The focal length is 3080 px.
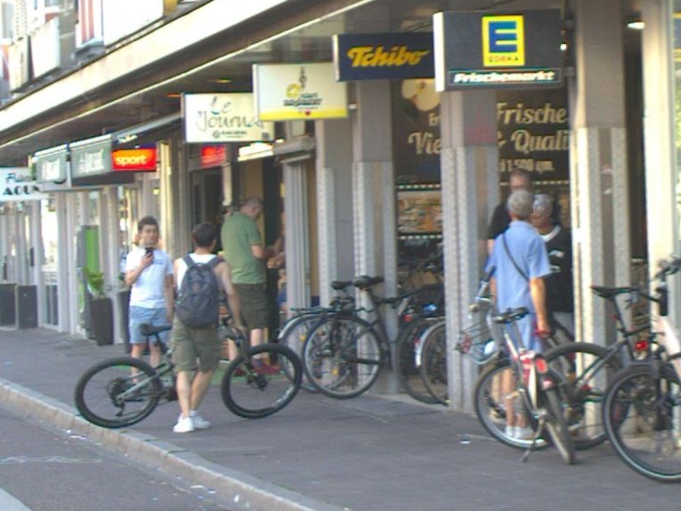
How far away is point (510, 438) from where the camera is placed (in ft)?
62.9

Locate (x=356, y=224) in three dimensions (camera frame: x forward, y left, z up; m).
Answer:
(28.46, -0.15, 0.29)

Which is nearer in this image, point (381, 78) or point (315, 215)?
point (381, 78)

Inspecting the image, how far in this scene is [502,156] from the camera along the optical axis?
23241mm

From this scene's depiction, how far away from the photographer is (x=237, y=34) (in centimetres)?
2741

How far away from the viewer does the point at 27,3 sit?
5416 centimetres

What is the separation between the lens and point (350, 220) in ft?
93.4

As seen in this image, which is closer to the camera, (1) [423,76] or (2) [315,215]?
(1) [423,76]

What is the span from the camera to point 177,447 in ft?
74.5

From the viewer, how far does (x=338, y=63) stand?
1056 inches

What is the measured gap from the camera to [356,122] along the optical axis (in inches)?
1058

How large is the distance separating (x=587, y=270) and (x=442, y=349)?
1.89 metres

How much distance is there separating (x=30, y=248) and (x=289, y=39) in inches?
1347

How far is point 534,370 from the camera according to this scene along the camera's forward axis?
63.2 ft

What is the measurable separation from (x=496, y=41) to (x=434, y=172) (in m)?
8.67

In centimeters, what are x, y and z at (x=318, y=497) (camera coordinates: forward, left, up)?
(1815, 13, -141)

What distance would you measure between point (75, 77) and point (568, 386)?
24.4 metres

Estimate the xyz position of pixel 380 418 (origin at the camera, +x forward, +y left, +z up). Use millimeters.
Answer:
(24680, -325, -1301)

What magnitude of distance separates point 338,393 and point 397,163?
2.26 m

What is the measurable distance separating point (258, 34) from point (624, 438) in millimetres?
11374
